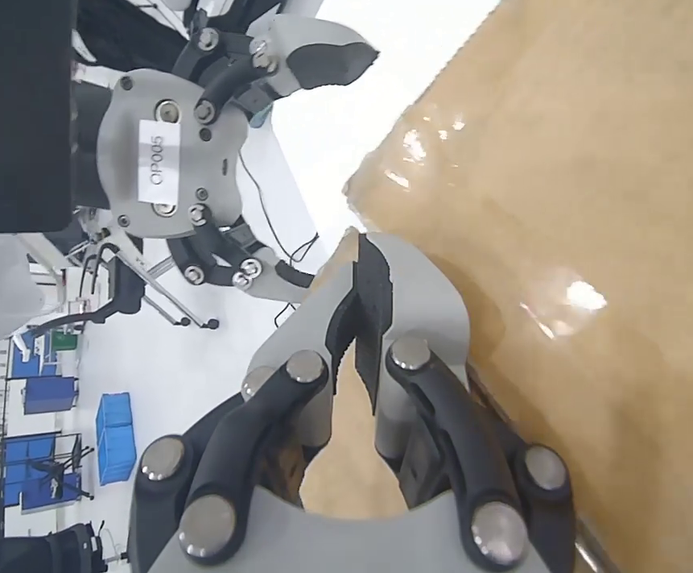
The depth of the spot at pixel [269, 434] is 0.07 m.
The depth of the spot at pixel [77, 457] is 4.58 m.
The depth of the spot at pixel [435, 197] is 0.12 m.
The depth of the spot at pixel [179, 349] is 2.46 m.
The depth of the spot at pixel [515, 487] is 0.06 m.
